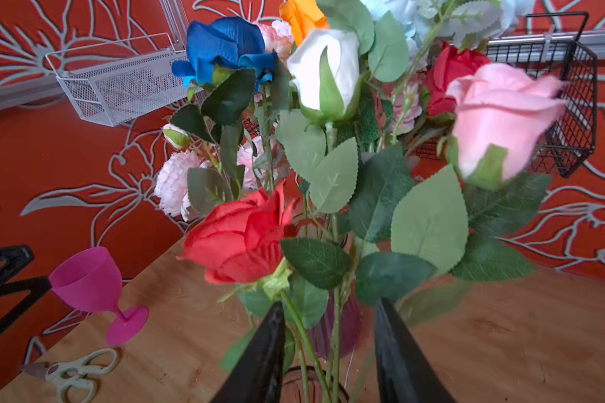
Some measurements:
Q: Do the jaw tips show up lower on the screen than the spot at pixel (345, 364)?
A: no
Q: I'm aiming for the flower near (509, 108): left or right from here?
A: right
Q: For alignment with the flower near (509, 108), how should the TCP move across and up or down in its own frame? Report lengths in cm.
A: 7.8 to the right, then 5.7 up
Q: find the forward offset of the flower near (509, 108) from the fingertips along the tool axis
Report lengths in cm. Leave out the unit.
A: 4.7
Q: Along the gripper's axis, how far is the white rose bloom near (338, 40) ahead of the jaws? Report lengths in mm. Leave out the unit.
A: 106
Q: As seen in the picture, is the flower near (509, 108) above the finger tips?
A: yes
